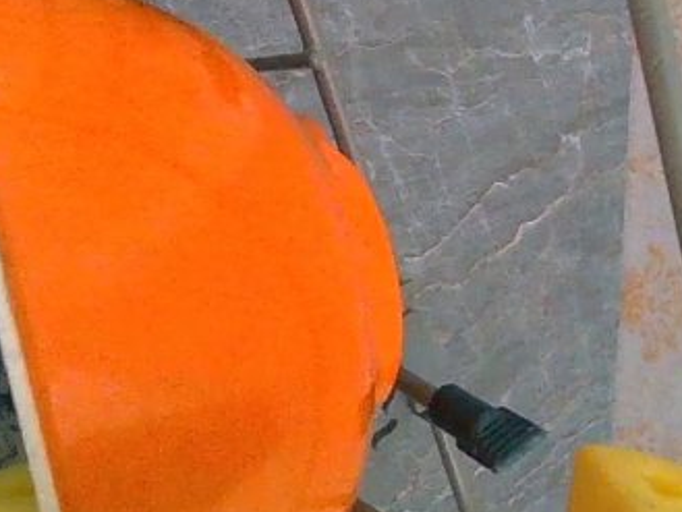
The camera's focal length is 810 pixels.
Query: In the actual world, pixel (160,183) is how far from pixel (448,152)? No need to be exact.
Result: roughly 221 mm
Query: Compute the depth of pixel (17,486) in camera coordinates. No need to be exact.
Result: roughly 82 mm
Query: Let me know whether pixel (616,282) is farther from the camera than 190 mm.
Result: yes
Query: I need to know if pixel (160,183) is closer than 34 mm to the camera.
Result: no
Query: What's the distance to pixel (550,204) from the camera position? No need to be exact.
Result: roughly 323 mm
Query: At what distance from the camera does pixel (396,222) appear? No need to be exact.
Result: roughly 284 mm
